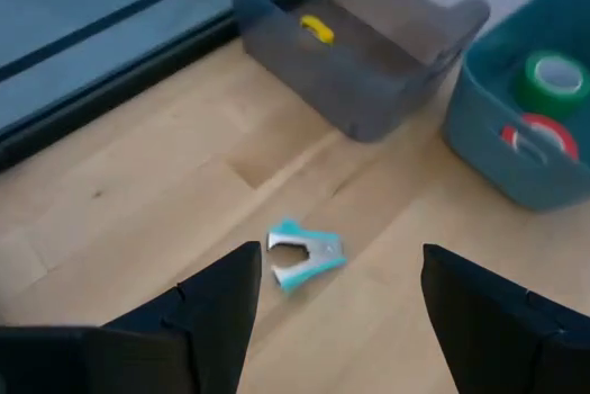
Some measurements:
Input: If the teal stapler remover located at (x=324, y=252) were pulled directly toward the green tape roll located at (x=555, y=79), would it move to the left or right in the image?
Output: right
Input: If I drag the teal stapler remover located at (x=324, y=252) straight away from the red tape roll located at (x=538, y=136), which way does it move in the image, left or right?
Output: left
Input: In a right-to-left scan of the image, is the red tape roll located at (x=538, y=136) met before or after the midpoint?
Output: before
